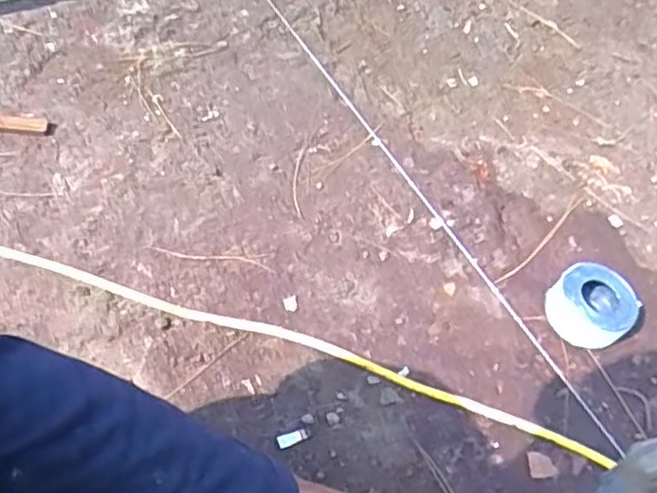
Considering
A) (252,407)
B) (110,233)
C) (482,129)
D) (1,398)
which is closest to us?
(1,398)

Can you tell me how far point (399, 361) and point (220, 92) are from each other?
40.0 centimetres

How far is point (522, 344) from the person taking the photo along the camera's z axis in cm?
72.7

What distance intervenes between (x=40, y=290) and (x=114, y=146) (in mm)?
194

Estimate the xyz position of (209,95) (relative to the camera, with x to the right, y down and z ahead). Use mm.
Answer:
(-148, -189, 833)

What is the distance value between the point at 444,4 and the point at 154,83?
0.457 m

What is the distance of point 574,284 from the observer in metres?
0.720

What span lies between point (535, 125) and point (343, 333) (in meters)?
0.415

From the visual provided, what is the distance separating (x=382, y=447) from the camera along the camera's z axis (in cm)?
65.3

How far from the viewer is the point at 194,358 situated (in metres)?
0.658

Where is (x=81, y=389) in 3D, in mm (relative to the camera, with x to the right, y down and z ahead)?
(-122, 71, 328)

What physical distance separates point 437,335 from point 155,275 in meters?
0.306

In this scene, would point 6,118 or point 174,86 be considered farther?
point 174,86

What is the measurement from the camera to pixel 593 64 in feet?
3.254

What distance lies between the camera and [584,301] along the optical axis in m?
0.719

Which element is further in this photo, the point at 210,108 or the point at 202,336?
the point at 210,108

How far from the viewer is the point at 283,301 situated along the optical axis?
0.710 metres

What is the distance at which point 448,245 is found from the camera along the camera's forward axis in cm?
77.1

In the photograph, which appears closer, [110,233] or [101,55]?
[110,233]

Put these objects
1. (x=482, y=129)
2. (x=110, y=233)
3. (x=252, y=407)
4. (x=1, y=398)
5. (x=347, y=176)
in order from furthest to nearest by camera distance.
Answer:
(x=482, y=129) > (x=347, y=176) > (x=110, y=233) > (x=252, y=407) > (x=1, y=398)

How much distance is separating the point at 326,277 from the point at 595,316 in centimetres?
28.5

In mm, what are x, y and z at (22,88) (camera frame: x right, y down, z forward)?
(-361, -186, 779)

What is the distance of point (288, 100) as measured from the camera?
2.804 feet
